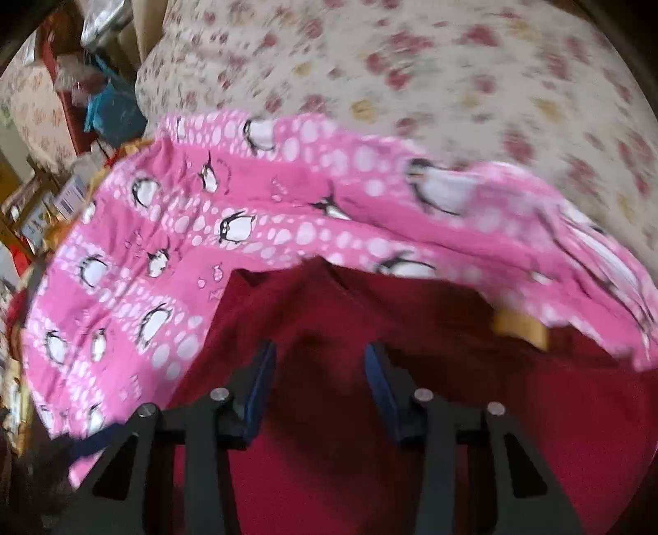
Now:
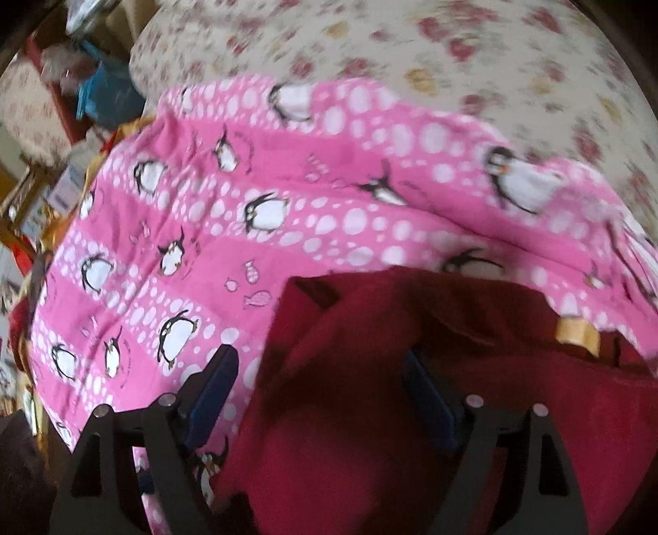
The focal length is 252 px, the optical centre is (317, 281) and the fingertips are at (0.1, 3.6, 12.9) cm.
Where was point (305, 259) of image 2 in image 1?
[261, 263]
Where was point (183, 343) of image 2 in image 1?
[158, 327]
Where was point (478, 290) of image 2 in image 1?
[405, 287]
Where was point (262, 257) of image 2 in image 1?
[228, 261]
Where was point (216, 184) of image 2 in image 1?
[199, 202]
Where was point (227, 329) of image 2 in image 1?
[193, 316]
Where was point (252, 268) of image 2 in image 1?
[218, 270]
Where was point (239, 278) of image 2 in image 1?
[207, 277]
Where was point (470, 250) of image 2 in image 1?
[401, 253]
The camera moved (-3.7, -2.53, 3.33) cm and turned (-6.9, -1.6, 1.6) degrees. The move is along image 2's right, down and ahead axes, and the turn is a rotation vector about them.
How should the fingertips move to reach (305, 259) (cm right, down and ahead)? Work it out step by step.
Same point in image 1: (261, 263)
Lens distortion: small
With the camera's turn undone = (261, 263) rotated by (6.9, 1.6, -1.6) degrees = (267, 234)
Parallax in x = 267 - 305 = -38 px
Pixels from centre = 267 - 317 = -50 px
Depth = (focal length * move right - pixels from centre * move ahead) / parallax = (252 * (-3.7) - (-50) * 3.33) / (-38) = (-932.4 - (-166.5)) / (-38) = -765.9 / (-38) = 20.2 cm
Right of the camera = (x - centre x) * depth / focal length = (305 - 317) * 20.2 / 252 = -1.0 cm
Down from the camera = (y - centre y) * depth / focal length = (259 - 281) * 20.2 / 252 = -1.8 cm
Offset = (right, down, depth) - fingertips = (-1.0, -1.8, 20.2) - (0.1, 3.6, 12.9) = (-1.1, -5.4, 7.3) cm
Between the fingers? no
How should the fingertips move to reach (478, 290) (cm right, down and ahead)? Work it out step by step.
Same point in image 1: (405, 287)
Lens distortion: too large to triangulate
Depth by eye ~ 13.3 cm
Right of the camera ~ 10.0 cm
Down from the camera ~ 0.6 cm
Offset = (right, down, depth) - fingertips = (10.0, 0.6, 13.3) - (0.1, 3.6, 12.9) = (9.9, -3.0, 0.4) cm
Between the fingers? no
